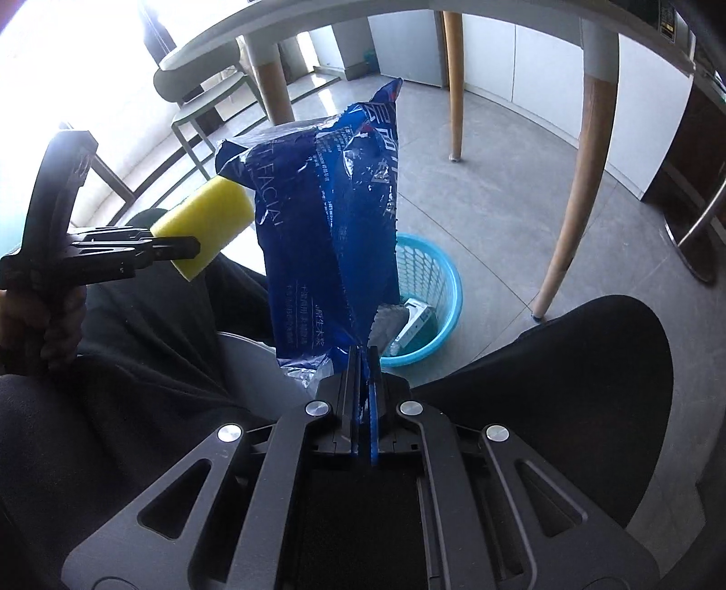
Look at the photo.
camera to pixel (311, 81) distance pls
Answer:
165.9 cm
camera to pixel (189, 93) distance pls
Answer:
105.6 cm
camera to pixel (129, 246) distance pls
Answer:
14.3 cm
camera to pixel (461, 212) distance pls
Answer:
86.7 cm
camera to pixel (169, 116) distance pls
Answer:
195.2 cm
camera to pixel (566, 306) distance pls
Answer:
64.9 cm
